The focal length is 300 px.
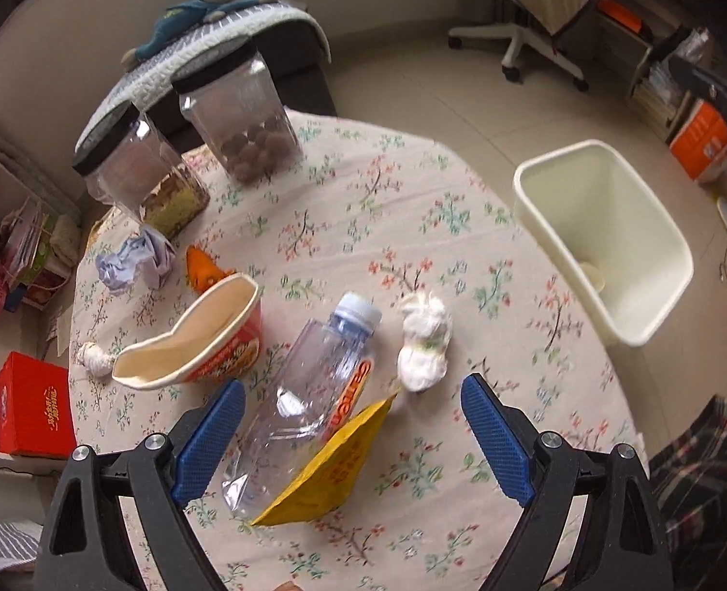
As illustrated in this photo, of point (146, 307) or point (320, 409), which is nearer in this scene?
point (320, 409)

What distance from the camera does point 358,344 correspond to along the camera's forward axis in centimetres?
18.7

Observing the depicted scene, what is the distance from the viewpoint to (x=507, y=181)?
0.577m

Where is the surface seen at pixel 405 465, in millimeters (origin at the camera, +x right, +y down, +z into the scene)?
(31, 121, 188)

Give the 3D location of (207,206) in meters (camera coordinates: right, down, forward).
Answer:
(-0.187, -0.108, 0.312)

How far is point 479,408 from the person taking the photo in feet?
0.309

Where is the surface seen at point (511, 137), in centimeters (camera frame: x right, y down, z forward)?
(38.6, -40.9, 62.5)

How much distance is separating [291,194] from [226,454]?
0.257 meters

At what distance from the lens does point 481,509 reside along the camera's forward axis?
0.165 meters

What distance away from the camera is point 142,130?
0.652 ft

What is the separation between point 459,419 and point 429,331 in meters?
0.072

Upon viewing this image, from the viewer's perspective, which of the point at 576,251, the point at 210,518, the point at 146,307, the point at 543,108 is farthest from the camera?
the point at 543,108

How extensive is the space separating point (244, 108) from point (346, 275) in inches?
7.71

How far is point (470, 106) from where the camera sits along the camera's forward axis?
68.5cm

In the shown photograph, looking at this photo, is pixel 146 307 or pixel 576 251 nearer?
pixel 146 307

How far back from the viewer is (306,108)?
54.0cm

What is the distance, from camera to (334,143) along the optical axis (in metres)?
0.319

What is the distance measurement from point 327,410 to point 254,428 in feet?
0.180

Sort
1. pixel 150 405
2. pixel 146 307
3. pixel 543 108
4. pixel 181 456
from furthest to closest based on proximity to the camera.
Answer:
1. pixel 543 108
2. pixel 146 307
3. pixel 150 405
4. pixel 181 456

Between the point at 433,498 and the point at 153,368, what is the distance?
0.213 meters

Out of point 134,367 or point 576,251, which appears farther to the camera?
point 576,251

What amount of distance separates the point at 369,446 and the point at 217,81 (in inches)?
12.97

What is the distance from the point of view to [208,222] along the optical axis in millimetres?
301
